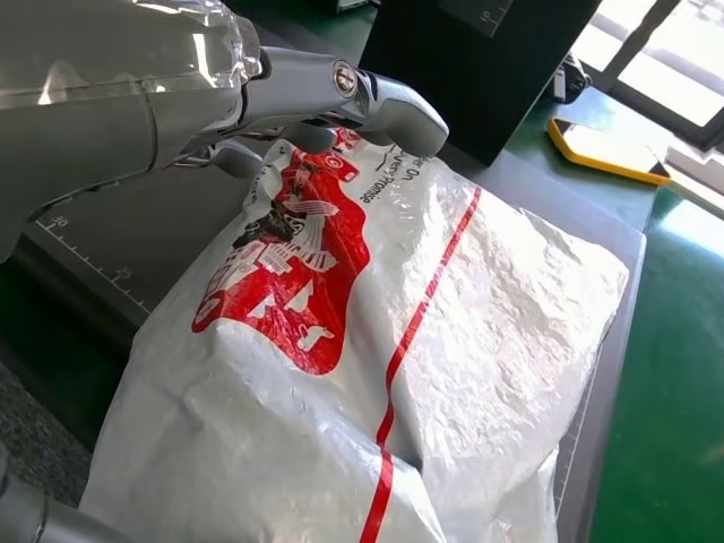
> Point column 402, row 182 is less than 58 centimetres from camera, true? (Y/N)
Y.
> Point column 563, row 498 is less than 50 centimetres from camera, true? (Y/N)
Y.
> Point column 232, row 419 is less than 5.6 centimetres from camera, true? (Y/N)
N.
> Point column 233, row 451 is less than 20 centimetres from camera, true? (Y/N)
Y.
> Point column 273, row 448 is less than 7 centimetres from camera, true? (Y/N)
N.
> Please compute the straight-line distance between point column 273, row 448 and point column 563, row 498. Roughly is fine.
Somewhere around 16 centimetres.
